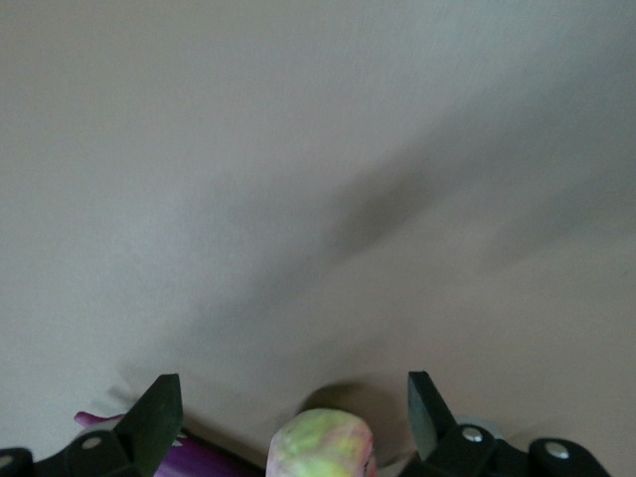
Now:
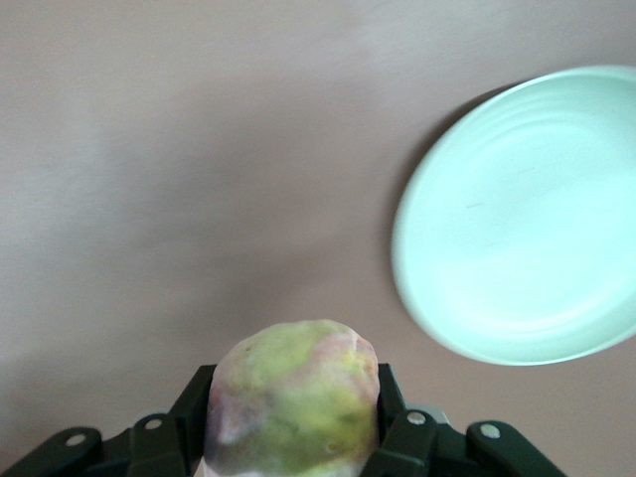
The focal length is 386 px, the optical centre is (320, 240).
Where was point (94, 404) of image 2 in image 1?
[370, 291]
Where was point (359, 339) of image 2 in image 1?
moved
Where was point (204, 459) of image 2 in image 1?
on the gripper
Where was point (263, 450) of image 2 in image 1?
moved
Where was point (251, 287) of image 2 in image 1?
out of view
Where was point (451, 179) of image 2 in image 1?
out of view
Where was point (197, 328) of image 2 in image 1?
[546, 88]
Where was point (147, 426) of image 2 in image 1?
on the gripper
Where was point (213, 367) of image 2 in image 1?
on the gripper
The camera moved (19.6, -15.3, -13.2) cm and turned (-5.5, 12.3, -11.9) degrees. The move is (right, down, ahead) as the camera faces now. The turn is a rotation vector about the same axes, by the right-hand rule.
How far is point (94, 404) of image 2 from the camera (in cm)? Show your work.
In image 1: (370, 291)
Lens distortion: small
With the camera's turn undone = (370, 291) rotated by (5.5, -12.3, 11.9) degrees = (280, 254)
Parallax in x = 280 - 94 = 186 px
Pixels from centre = 280 - 320 = -40 px
Depth = (focal length * move right - pixels from centre * move ahead) / parallax = (386 * 19.6 - (-40) * (-13.2)) / 186 = (7565.6 - 528) / 186 = 7037.6 / 186 = 37.8 cm
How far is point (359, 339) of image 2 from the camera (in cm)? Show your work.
In image 1: it moved, so can't triangulate
Estimated depth ≈ 14.4 cm
